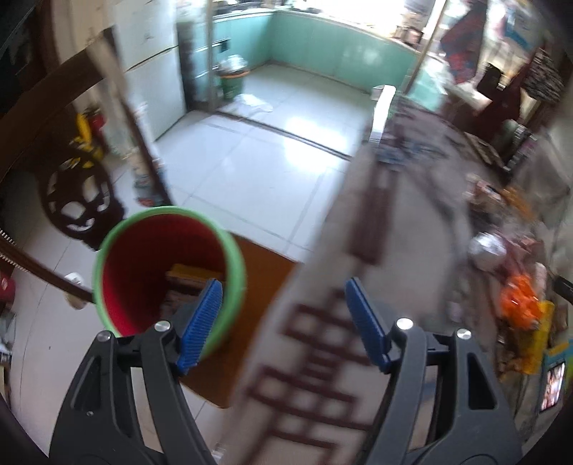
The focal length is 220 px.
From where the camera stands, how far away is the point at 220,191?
1.15 metres

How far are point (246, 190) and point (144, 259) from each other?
86.2 centimetres

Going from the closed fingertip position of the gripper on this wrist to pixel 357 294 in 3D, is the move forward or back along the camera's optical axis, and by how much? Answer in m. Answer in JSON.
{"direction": "back", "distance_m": 0.035}

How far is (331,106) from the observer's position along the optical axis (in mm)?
1773

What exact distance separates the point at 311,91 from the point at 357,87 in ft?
2.26

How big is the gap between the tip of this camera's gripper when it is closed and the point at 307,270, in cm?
10.8

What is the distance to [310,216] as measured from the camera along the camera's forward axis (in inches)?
44.87

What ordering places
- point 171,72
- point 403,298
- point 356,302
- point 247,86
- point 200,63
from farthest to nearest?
point 247,86, point 200,63, point 171,72, point 403,298, point 356,302

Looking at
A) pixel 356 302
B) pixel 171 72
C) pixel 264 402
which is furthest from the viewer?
pixel 171 72

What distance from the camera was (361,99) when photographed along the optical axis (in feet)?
6.51

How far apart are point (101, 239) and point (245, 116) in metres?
1.43

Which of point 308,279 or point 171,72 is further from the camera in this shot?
point 171,72

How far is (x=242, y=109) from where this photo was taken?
5.072 feet

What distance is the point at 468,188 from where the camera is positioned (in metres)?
0.35

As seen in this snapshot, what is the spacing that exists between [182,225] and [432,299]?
0.38m

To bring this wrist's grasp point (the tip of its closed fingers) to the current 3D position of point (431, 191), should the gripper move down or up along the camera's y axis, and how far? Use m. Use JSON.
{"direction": "up", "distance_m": 0.089}

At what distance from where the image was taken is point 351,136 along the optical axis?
1572 mm

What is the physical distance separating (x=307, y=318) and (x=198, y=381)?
393 mm

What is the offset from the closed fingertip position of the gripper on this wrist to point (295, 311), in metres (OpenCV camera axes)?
(0.010, 0.051, 0.074)

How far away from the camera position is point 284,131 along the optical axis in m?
1.48

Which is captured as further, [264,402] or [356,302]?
[264,402]

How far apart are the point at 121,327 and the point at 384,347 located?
352mm

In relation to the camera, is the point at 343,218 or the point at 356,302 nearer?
the point at 356,302

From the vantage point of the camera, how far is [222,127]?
1.43m

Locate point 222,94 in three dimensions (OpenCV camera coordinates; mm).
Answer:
(-526, -1083, 1561)

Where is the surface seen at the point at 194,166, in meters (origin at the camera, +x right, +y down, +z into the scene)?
(-0.550, -0.343, 1.219)

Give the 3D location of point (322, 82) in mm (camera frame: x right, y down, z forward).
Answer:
(411, -1580, 2067)
